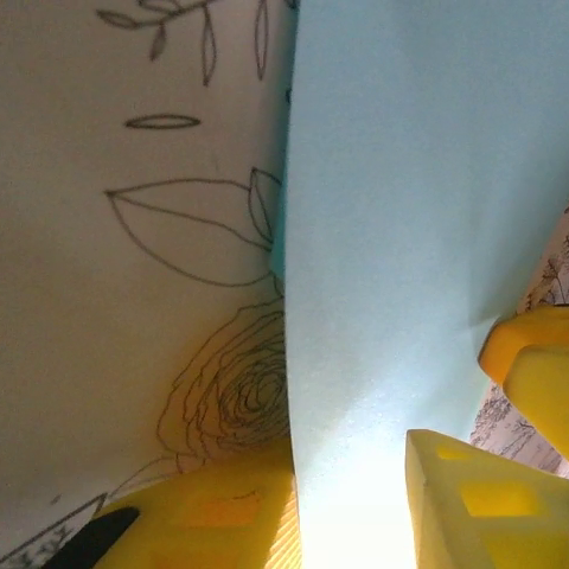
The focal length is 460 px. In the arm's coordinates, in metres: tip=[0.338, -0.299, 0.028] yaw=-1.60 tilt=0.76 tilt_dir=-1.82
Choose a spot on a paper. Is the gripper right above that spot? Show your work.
Paper: at (127, 119)
Spot straight below the gripper: (331, 428)
Error right in the picture ~ -0.024 m
Error up in the picture ~ 0.069 m
Picture right, in the arm's axes = (cos(yaw), sin(yaw)) = (cos(-1.60), sin(-1.60)) = (-0.029, -1.000)
Picture up, in the arm's axes = (-sin(yaw), cos(yaw)) = (1.000, -0.029)
Move = error right * picture right + error up * picture up = -0.024 * (-0.029, -1.000) + 0.069 * (1.000, -0.029) = (0.070, 0.022) m
New position = tip + move = (0.338, -0.299) + (0.070, 0.022) = (0.408, -0.277) m
Length of the move = sqrt(0.070**2 + 0.022**2) = 0.073 m
Lined up (within 0.02 m)? 0.073 >= 0.02, so no
